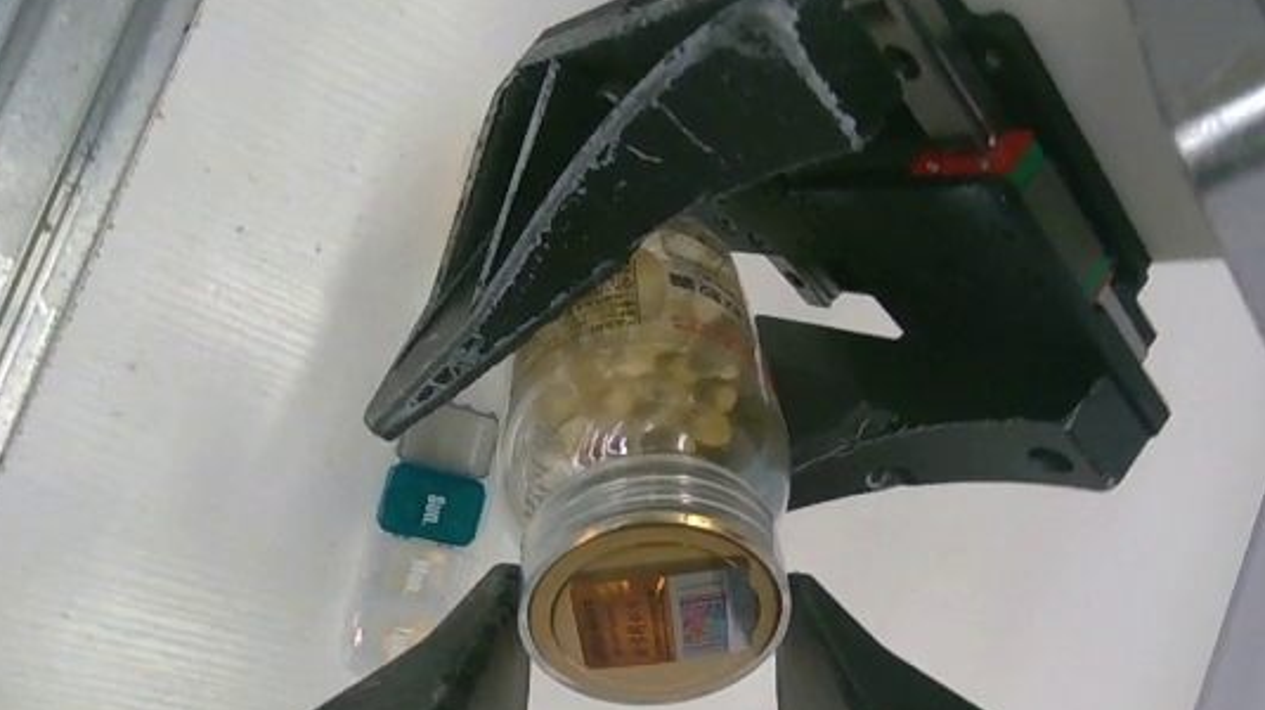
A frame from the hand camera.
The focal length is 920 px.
The width across the round bottle cap works out to 3.7 centimeters.
In this image, the depth of the round bottle cap is roughly 12.9 centimeters.
